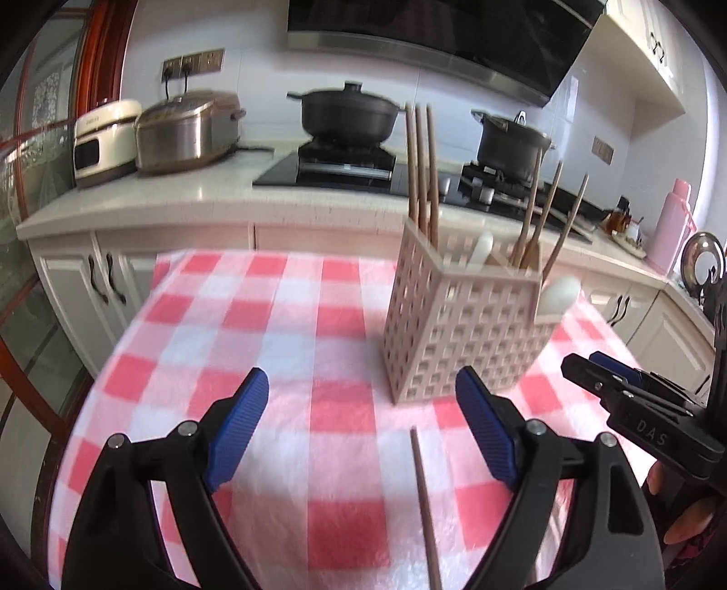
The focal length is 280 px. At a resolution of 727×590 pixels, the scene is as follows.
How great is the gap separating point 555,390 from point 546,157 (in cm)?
108.5

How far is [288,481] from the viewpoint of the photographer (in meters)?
0.172

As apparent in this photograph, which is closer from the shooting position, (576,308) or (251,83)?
(576,308)

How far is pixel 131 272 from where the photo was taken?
0.434 m

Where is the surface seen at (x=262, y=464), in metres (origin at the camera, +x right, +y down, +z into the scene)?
(-0.077, 0.127, 0.179)

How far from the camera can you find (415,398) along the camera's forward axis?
23.5cm

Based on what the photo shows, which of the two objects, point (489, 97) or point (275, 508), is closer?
point (275, 508)

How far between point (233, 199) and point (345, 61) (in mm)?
705

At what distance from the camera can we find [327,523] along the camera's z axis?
14.9 cm

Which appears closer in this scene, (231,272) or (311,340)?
(311,340)

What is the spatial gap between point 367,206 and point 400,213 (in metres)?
0.049

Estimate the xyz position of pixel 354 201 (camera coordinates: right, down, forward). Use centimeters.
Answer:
(-1.2, -14.7, 40.7)

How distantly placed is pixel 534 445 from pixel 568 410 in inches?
10.89

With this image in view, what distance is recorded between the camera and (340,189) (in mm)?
448

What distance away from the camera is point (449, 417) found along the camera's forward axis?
0.237 metres

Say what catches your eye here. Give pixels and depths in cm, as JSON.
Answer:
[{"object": "checked cloth", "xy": [227, 318], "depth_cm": 30.5}, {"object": "pale stone counter", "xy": [181, 190], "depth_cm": 40.5}]

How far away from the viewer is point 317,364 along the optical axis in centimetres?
27.1

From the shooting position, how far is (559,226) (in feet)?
1.885
